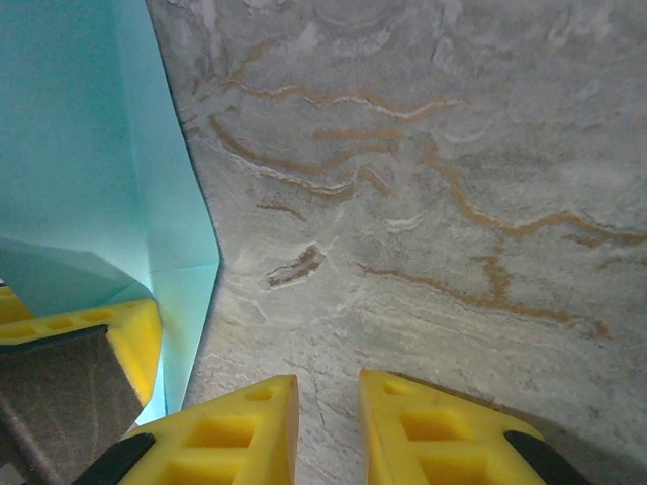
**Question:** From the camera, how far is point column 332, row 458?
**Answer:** roughly 11.7 centimeters

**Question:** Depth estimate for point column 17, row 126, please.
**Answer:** roughly 11.8 centimeters

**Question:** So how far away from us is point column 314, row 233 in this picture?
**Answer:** roughly 9.9 centimeters

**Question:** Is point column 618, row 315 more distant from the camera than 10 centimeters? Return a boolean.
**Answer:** false

